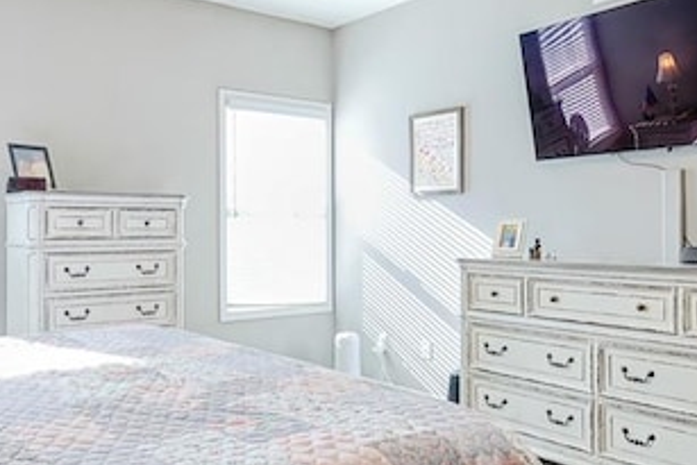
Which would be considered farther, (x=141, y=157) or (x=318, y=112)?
(x=318, y=112)

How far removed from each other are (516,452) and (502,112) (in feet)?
9.94

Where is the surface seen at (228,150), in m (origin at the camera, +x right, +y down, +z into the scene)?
(-0.83, -0.56, 4.77)

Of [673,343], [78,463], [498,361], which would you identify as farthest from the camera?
[498,361]

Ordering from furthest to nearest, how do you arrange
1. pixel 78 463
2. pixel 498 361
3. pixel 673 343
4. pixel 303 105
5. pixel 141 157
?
pixel 303 105, pixel 141 157, pixel 498 361, pixel 673 343, pixel 78 463

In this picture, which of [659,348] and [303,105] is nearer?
[659,348]

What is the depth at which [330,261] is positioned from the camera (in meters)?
5.31

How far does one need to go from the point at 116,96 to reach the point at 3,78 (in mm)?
675

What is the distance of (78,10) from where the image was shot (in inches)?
159

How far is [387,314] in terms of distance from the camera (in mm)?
4928

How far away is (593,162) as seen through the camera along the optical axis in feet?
12.5

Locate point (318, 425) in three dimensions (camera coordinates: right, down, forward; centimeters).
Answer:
(-6, 38, 140)

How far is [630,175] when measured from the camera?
3.67 metres

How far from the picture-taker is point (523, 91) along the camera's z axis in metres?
4.10

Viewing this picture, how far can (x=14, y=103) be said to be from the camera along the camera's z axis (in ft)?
12.4

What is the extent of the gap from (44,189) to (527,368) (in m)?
2.59

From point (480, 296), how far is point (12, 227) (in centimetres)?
245

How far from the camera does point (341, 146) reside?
529 centimetres

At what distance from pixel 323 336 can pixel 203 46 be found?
2.23 meters

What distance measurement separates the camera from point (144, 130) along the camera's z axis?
170 inches

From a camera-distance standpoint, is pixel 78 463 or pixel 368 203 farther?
pixel 368 203

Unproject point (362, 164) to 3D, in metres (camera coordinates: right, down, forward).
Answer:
(0.08, -0.49, 5.12)

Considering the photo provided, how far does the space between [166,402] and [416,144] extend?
3.36 m
